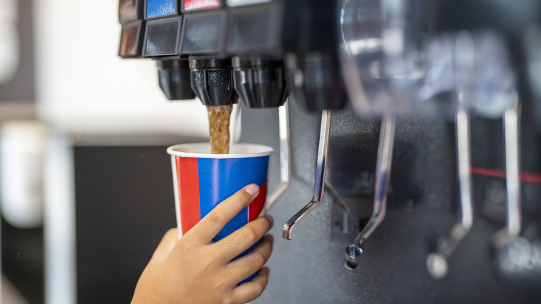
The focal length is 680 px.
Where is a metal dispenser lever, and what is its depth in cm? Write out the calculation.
Pixel: (465, 201)
Edges: (443, 276), (460, 93)
Size in the image = √((460 - 443)² + (276 - 93)²) = 184 px
Actual size ≈ 13.8 cm
Depth = focal length × actual size / size in the image = 680 × 13.8 / 184 = 51.0 cm
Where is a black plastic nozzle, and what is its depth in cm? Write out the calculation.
Pixel: (315, 80)
Edges: (291, 53), (339, 108)
Size in the image = √((339 - 291)² + (108 - 53)²) = 73 px
Actual size ≈ 5.0 cm
Depth = focal length × actual size / size in the image = 680 × 5.0 / 73 = 46.6 cm
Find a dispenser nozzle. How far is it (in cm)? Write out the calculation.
Pixel: (213, 81)
Edges: (192, 57), (229, 104)
Size in the image = √((229 - 192)² + (104 - 57)²) = 60 px
Actual size ≈ 4.8 cm
Depth = focal length × actual size / size in the image = 680 × 4.8 / 60 = 54.4 cm
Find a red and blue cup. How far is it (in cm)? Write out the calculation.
Pixel: (217, 182)
Edges: (175, 193), (267, 168)
Size in the image = √((267 - 175)² + (193 - 168)²) = 95 px
Actual size ≈ 8.1 cm
Depth = focal length × actual size / size in the image = 680 × 8.1 / 95 = 58.0 cm
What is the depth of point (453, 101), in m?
0.492
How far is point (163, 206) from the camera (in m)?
0.828
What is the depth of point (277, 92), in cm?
50.4
